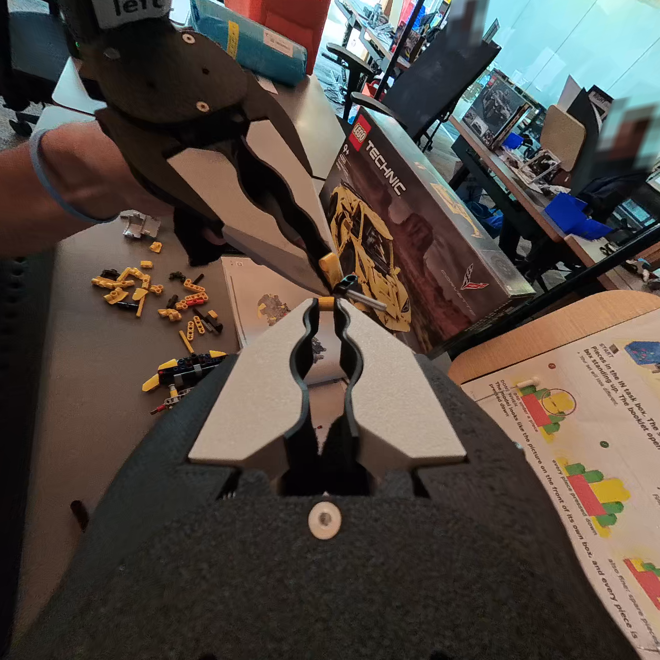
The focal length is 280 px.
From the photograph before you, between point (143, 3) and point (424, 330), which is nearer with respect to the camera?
point (143, 3)

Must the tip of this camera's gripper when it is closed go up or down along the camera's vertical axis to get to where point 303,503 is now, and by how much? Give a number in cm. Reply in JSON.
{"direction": "down", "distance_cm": 4.8}

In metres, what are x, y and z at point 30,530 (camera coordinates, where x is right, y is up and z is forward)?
(-0.271, -0.182, 0.250)

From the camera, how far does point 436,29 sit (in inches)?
129.76

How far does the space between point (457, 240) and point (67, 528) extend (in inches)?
19.85

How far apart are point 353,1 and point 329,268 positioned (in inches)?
196.60

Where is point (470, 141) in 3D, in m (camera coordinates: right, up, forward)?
(0.880, 1.183, 1.740)

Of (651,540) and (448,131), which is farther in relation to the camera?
(448,131)

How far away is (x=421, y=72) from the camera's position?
1.238 m

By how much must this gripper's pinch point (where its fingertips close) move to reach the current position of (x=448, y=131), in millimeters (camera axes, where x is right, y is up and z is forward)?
(1953, 3248, 4399)

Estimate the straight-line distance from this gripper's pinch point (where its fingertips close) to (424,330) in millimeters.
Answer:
275

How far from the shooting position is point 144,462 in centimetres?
6.3

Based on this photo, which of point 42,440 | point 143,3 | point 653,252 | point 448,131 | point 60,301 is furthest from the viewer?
point 448,131

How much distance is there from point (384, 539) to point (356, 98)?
124.4 cm

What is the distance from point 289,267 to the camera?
0.486 ft

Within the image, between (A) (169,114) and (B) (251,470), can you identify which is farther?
(A) (169,114)

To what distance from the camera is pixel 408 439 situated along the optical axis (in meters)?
0.067

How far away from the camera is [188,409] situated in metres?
0.075

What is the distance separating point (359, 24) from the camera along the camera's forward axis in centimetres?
310.6

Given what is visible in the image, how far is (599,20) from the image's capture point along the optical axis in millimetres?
2948

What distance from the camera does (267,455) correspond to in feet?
0.216

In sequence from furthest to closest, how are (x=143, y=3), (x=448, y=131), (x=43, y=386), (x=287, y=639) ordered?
(x=448, y=131) > (x=43, y=386) > (x=143, y=3) > (x=287, y=639)

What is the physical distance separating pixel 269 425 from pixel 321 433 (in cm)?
35.6

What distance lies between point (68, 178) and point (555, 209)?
192.8cm

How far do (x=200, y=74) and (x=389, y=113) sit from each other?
3.658ft

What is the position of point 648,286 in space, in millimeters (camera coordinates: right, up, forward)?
(1600, 220, 1391)

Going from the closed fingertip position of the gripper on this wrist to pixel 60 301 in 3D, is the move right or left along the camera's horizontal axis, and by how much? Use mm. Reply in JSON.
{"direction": "left", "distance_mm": 348}
